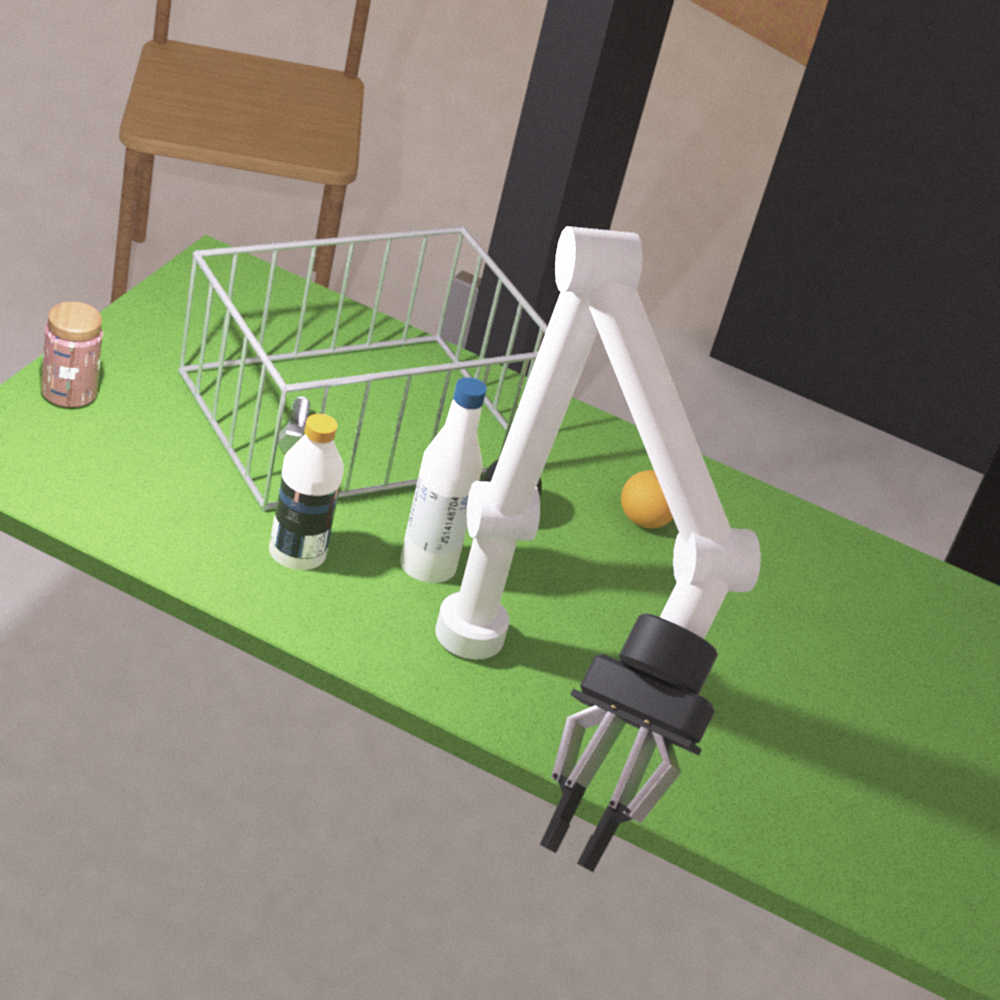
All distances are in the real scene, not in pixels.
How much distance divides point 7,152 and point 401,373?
8.282 feet

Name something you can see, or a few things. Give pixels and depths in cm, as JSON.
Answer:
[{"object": "bottle", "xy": [307, 497], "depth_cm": 189.0}]

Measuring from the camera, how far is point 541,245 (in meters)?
3.215

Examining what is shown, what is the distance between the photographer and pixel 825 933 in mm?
1744

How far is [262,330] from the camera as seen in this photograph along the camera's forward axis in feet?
7.154

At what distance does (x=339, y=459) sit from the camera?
1.896m

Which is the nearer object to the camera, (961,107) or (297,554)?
(297,554)

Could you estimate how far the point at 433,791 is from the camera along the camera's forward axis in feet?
9.839

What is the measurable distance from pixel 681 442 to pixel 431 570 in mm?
461

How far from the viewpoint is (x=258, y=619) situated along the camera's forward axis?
1880mm

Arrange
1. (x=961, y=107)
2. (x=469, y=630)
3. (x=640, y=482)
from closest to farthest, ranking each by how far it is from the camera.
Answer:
(x=469, y=630) < (x=640, y=482) < (x=961, y=107)

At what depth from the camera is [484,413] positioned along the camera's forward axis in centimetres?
222.9

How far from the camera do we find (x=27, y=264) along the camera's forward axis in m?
3.889

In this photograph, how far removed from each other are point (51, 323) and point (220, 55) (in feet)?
6.203

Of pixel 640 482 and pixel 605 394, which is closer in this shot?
pixel 640 482

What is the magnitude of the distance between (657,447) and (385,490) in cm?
55.5

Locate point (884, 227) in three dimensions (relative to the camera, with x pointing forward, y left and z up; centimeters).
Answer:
(382.9, -77.1, 54.6)

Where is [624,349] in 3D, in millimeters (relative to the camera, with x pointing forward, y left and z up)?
(1565, -102, 123)
